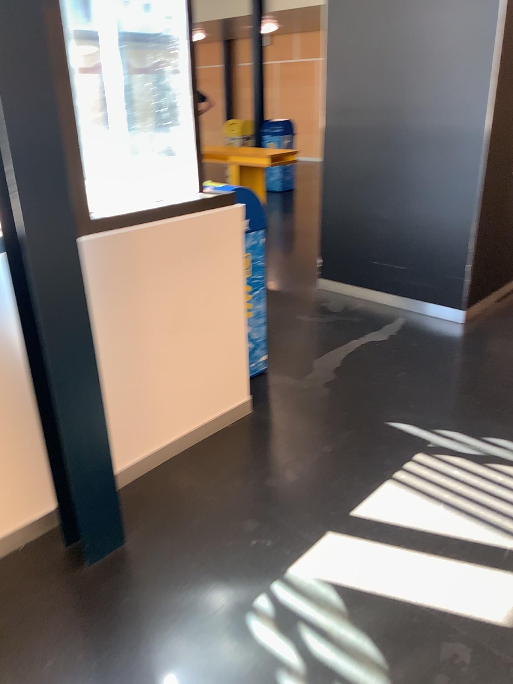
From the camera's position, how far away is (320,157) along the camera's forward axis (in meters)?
4.23

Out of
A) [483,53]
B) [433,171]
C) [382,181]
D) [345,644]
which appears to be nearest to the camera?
[345,644]

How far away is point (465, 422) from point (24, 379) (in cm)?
200

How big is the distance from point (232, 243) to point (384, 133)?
1.77 m

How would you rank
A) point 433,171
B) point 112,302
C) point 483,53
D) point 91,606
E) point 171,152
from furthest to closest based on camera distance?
point 433,171 → point 483,53 → point 171,152 → point 112,302 → point 91,606

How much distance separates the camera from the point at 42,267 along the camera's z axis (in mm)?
1588

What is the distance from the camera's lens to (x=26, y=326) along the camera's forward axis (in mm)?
1681

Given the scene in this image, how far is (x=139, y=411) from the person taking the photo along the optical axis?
7.84ft

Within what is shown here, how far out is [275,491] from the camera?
2334 mm

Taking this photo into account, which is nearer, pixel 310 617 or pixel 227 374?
pixel 310 617

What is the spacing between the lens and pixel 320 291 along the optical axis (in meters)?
4.50

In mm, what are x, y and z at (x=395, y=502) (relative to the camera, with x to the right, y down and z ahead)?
(552, 662, 2234)

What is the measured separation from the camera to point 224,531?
212 centimetres

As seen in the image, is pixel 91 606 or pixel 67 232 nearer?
pixel 67 232

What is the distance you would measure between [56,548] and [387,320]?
2669 mm

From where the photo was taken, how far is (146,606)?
1820 millimetres

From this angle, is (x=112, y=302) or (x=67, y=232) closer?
(x=67, y=232)

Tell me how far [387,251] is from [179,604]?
295cm

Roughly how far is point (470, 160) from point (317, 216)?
127 centimetres

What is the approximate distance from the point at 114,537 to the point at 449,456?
1443 mm

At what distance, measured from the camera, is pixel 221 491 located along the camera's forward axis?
2342 mm

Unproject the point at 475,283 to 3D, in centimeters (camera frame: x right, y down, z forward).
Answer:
(147, -34, 377)

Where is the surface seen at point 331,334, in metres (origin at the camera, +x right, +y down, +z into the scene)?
(0.51, 0.00, 3.78)
